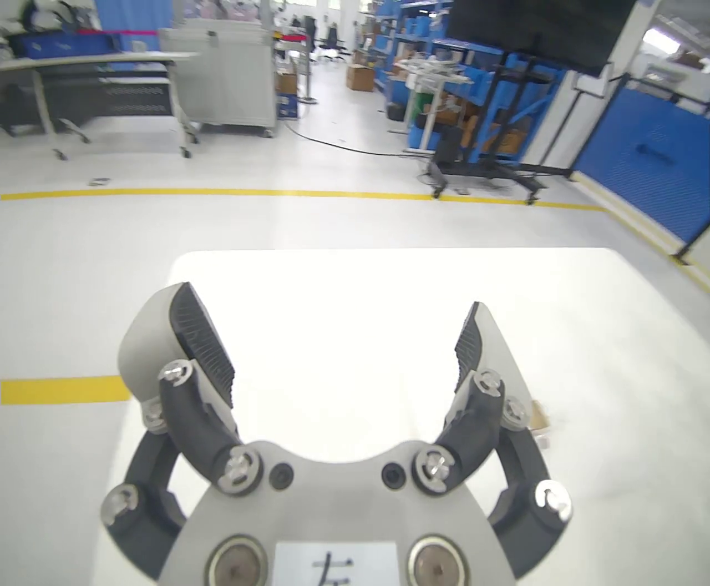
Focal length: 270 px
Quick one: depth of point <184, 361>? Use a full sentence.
The distance between the lens and point <184, 361> is 8.1cm.
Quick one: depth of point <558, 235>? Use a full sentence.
The distance between the lens and point <558, 235> is 206.6cm.
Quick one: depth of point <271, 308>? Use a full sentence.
The distance between the lens and point <271, 308> is 38.5cm.
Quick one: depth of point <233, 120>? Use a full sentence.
The distance between the lens and point <233, 120> is 264.9cm.
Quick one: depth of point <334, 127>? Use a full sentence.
The distance between the lens and point <334, 127> is 324.6cm.
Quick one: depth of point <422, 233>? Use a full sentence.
The distance between the lens and point <422, 233> is 189.3cm.
